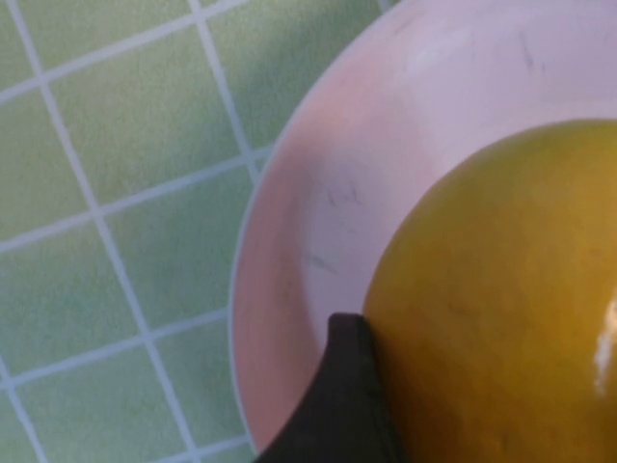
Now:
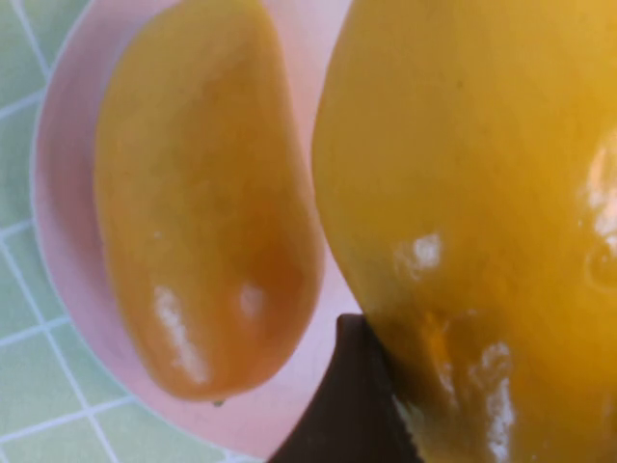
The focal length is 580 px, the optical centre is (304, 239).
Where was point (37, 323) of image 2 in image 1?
[183, 446]
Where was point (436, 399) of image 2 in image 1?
moved
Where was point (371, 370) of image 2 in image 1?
on the gripper
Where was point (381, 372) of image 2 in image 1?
on the gripper
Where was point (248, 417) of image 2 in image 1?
out of view
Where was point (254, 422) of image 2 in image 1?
out of view
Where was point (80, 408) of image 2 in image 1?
out of view
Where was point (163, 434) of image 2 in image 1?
out of view
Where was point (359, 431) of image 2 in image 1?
on the gripper
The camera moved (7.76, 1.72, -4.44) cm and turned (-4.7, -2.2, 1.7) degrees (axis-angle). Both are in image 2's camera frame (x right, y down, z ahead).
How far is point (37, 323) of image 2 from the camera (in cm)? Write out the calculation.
Same point in image 1: (183, 446)
Lens distortion: small
Without the rotation = (183, 446) rotated by (4.7, 2.2, -1.7) degrees = (214, 396)
Parallax in x = 214 − 37 = 177 px
Pixels from centre = 214 − 304 = -90 px
Depth = (focal length × move right − pixels from centre × move ahead) ÷ parallax = (580 × 7.76 − (-90) × (-4.44)) ÷ 177 = (4500.8 − 399.6) ÷ 177 = 4101.2 ÷ 177 = 23.2 cm
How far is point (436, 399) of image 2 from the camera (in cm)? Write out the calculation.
Same point in image 1: it moved, so can't triangulate
Depth by eye ≈ 9.1 cm
